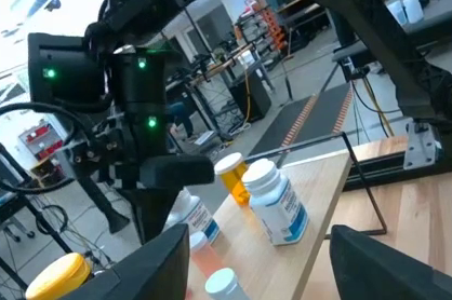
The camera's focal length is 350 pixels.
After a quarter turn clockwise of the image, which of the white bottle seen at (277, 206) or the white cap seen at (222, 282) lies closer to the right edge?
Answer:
the white bottle
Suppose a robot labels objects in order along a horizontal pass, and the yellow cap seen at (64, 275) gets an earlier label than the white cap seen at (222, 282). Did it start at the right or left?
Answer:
left
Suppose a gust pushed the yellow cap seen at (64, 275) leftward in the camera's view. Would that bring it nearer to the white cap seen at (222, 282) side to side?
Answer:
no
